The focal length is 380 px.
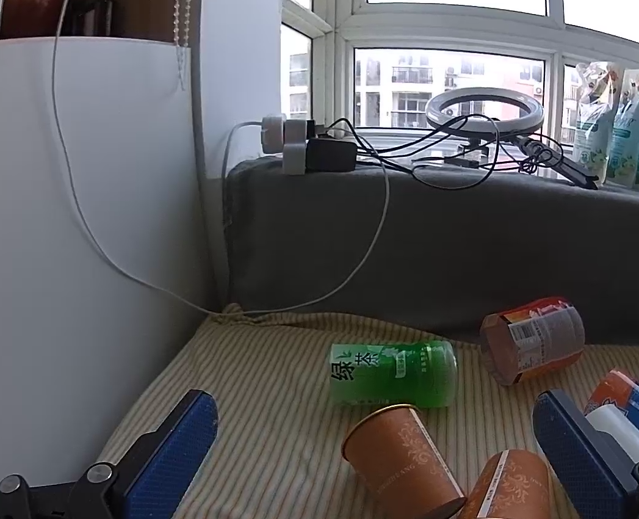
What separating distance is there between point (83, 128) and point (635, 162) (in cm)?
80.8

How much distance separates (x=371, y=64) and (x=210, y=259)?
0.92 metres

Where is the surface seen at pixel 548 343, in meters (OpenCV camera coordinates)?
(0.227, 0.083, 0.320)

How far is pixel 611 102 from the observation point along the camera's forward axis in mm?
451

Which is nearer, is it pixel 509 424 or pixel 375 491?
pixel 375 491

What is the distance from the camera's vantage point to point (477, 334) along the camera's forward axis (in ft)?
1.49

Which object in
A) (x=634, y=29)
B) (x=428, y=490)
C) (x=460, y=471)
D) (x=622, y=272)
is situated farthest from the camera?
(x=634, y=29)

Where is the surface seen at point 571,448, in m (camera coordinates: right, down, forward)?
(0.060, 0.046, 0.068)

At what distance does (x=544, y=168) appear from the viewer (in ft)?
1.54

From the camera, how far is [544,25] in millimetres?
871

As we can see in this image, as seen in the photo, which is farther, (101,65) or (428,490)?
(101,65)

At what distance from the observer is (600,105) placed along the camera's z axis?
1.558ft

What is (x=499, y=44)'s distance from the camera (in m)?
0.94

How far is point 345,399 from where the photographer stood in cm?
33.1

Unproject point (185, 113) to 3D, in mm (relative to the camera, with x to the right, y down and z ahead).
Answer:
(-195, -206, 484)

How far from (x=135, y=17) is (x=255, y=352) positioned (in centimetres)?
52.6

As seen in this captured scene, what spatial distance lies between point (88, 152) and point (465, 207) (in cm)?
43.8

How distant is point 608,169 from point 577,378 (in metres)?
0.42

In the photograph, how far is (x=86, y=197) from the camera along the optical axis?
13.48 inches

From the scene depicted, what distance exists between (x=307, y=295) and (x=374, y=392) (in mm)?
219

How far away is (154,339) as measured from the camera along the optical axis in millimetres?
458

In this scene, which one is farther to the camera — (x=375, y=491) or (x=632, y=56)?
(x=632, y=56)

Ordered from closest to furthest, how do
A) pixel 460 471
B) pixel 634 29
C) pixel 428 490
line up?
1. pixel 428 490
2. pixel 460 471
3. pixel 634 29
